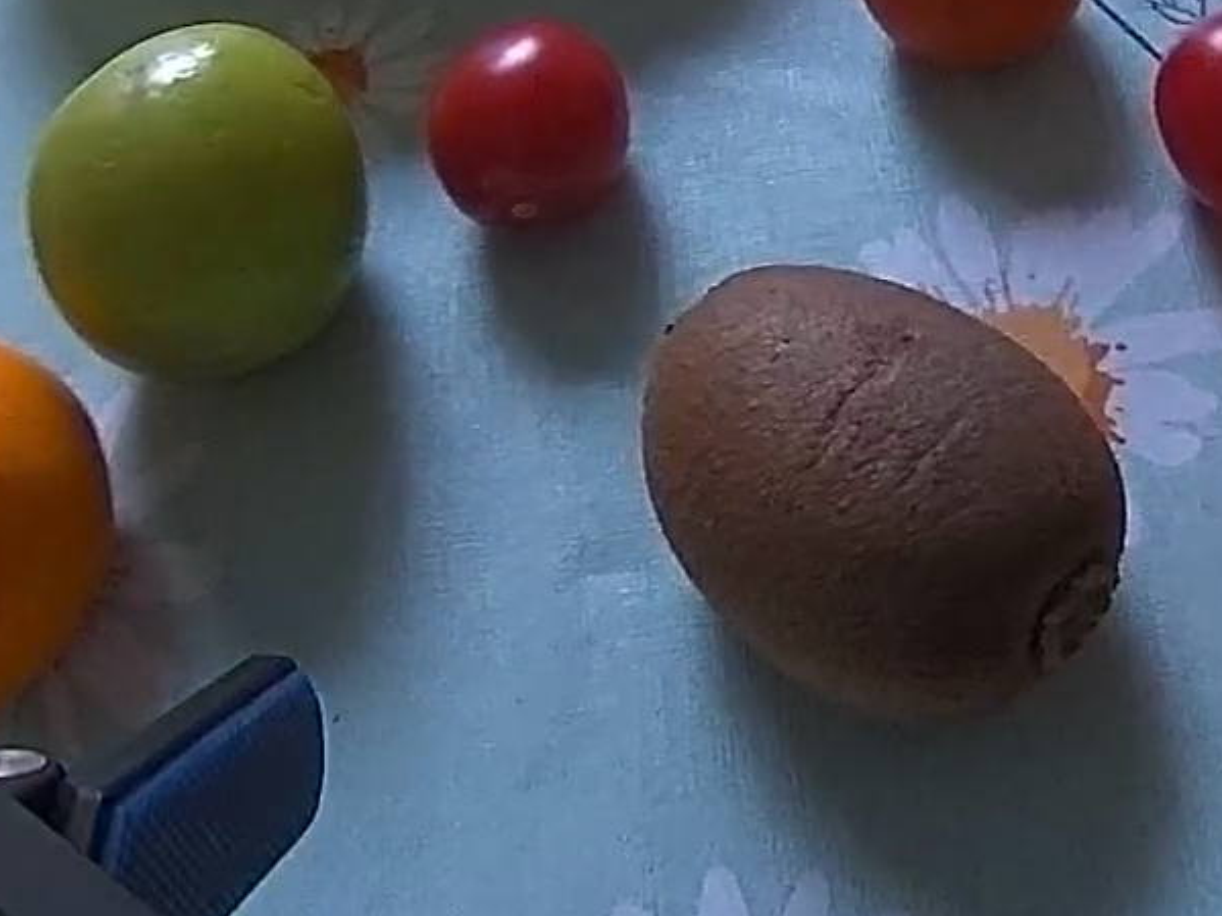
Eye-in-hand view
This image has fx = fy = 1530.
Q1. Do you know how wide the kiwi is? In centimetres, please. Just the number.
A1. 6.6

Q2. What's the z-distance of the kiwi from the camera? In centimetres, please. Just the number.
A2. 17.3

